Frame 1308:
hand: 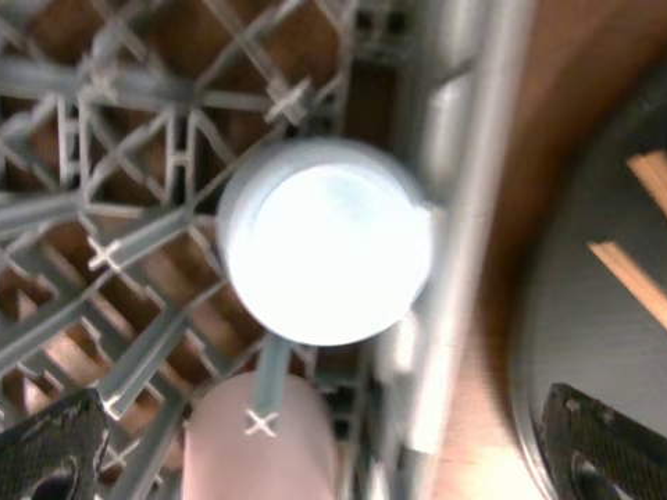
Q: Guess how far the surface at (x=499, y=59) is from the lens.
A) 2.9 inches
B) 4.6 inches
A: B
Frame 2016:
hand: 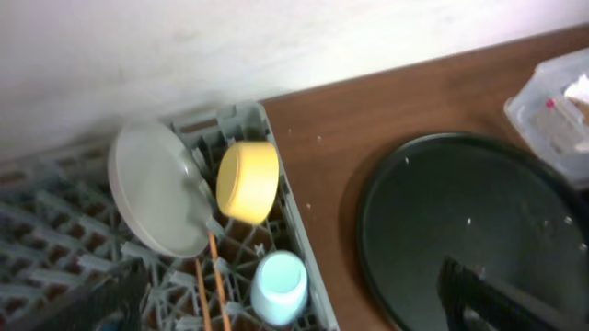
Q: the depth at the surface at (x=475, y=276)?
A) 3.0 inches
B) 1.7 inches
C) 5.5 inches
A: A
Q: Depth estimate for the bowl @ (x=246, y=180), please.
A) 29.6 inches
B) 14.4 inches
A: B
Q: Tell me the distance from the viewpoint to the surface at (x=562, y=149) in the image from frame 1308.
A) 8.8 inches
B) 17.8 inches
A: A
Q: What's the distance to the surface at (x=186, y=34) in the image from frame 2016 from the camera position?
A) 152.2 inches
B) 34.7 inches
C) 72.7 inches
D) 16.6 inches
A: D
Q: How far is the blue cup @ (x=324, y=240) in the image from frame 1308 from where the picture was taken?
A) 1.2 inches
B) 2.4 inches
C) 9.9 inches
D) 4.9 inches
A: D
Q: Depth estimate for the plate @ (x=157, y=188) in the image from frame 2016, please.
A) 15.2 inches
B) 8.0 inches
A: A
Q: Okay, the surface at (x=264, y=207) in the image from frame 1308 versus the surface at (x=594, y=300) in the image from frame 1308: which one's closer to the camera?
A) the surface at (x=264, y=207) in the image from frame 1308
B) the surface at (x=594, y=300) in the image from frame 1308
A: A
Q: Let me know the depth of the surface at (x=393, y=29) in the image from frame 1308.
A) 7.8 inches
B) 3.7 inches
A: A
